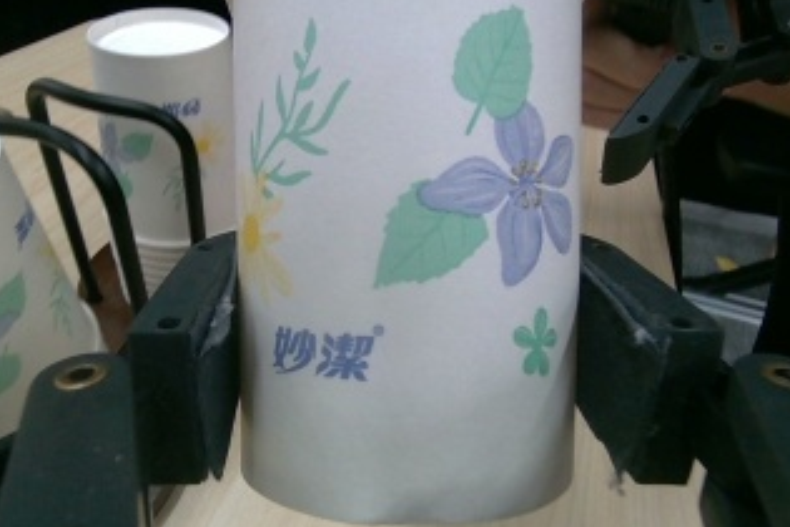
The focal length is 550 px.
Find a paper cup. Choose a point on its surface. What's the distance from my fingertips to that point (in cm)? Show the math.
Where the fingertips would meet: pixel (390, 272), depth: about 11.4 cm
Paper cup: pixel (407, 33), depth: about 6.9 cm
Forward = object depth - fingertip depth = 6.9 - 11.4 = -4.5 cm
Right of the fingertips: about -0.2 cm
Down from the fingertips: about -3.3 cm
Straight-line distance = sqrt(forward^2 + right^2 + down^2) = sqrt((-4.5)^2 + (-0.2)^2 + (-3.3)^2) = 5.6 cm
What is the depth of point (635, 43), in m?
0.226
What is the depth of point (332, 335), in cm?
7.3
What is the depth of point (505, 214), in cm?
7.3
